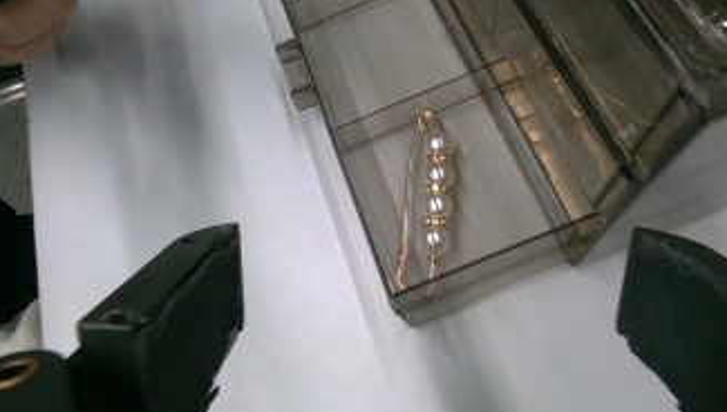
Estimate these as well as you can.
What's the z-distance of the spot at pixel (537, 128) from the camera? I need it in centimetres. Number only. 17.9
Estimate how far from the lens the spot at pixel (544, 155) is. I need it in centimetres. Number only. 17.6
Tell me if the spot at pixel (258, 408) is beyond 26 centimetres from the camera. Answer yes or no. No.
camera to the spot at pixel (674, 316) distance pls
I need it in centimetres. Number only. 8.2
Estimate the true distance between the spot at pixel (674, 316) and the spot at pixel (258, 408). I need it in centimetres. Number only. 14.3
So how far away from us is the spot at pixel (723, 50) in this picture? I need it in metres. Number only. 0.084
